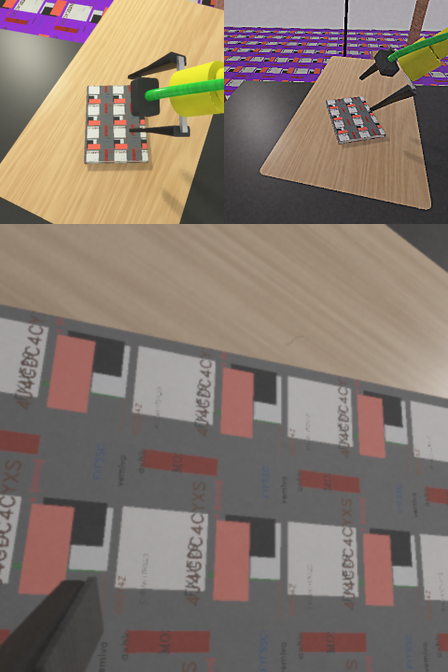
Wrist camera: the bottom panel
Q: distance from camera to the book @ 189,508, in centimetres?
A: 18.0 cm
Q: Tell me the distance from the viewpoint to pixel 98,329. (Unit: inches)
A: 7.4 in
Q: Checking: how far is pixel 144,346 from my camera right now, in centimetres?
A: 19.2 cm
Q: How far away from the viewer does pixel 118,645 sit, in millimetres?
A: 162 mm
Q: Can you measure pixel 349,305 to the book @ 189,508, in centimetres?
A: 12.0 cm
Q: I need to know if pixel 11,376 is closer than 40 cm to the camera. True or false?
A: true
